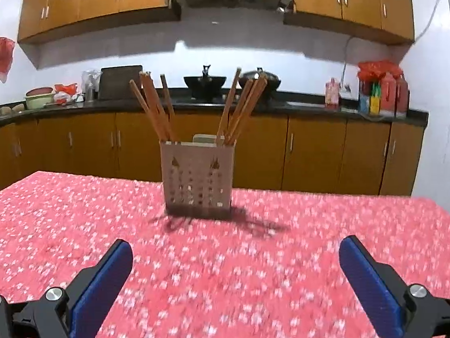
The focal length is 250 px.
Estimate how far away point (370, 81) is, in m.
1.884
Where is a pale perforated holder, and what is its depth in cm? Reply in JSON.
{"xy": [197, 170], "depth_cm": 44.0}
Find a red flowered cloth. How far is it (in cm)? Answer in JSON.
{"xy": [242, 316], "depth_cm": 25.1}
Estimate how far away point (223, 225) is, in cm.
44.6
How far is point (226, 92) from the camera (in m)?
2.018
